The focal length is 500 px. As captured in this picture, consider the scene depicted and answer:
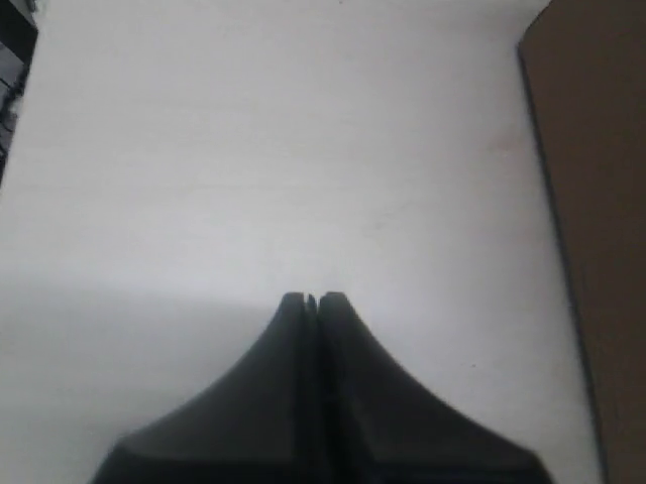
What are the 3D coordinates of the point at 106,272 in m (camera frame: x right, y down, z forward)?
(-0.101, 0.025, 0.235)

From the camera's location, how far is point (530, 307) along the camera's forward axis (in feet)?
0.829

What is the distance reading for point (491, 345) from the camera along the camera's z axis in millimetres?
246

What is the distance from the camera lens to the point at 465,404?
0.773 feet

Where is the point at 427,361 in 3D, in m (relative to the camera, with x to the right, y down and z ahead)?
(0.051, 0.069, 0.241)

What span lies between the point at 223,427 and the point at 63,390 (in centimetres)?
19.5

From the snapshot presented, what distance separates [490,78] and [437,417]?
0.828ft

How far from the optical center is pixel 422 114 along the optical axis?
272 mm

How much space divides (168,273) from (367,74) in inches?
5.89

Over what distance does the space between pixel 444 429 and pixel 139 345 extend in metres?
0.196

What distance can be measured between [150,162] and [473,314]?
0.179 m

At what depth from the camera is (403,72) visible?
0.277m

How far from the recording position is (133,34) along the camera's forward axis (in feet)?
0.876

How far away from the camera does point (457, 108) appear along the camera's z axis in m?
0.275

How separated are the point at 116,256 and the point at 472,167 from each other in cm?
18.7

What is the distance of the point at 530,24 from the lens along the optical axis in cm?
29.1

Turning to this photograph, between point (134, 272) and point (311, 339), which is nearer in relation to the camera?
point (311, 339)

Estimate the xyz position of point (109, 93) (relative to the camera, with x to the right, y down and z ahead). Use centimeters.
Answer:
(-10.9, -6.5, 25.7)

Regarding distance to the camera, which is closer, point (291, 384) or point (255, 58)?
point (291, 384)

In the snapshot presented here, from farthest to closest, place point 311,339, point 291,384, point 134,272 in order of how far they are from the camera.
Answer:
point 134,272
point 311,339
point 291,384

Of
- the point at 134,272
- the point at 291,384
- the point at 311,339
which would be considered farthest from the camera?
the point at 134,272

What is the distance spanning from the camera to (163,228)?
0.243 m

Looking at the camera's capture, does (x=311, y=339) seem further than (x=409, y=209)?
No
